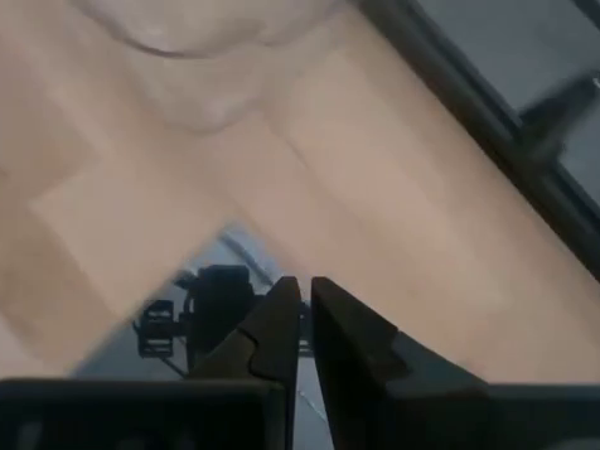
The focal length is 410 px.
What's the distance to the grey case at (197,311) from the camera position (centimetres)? 22 centimetres.
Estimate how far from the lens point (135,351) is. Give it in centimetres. I'd estimate 22 centimetres.
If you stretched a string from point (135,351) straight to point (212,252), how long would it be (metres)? Roughly 0.07 metres.
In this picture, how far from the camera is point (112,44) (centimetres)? About 24 centimetres from the camera.
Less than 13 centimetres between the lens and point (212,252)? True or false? False.
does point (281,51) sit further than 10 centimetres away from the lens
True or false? True.
